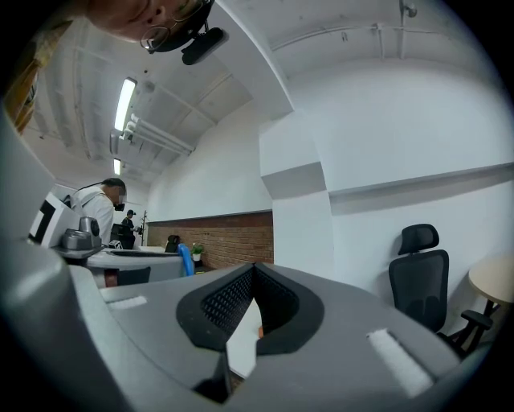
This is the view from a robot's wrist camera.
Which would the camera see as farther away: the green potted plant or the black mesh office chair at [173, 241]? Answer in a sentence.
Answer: For the green potted plant versus the black mesh office chair at [173, 241], the deeper object is the black mesh office chair.
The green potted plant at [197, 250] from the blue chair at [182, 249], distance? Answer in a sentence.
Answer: As the crow flies, the green potted plant at [197, 250] to the blue chair at [182, 249] is 160.6 cm.
